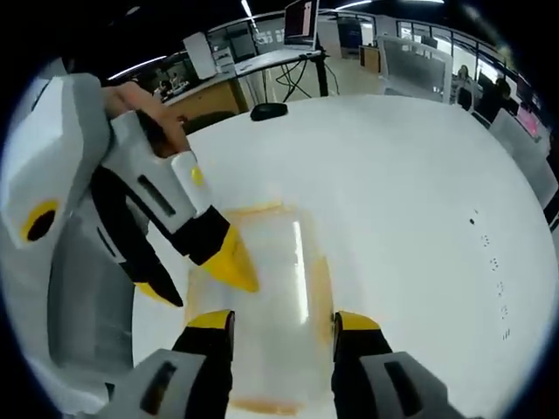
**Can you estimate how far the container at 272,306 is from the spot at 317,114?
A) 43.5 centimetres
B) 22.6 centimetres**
A

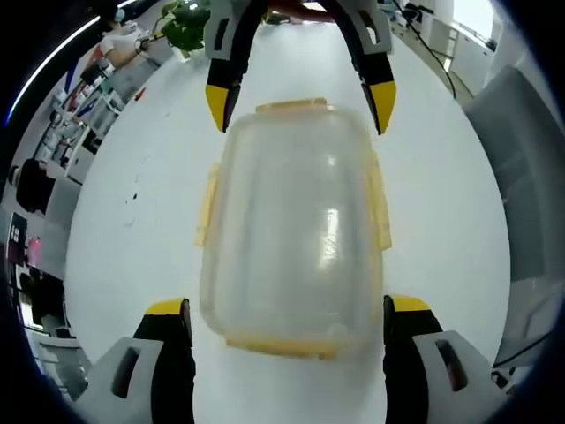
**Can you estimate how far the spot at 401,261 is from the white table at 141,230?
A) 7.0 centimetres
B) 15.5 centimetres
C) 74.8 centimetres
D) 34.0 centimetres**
D

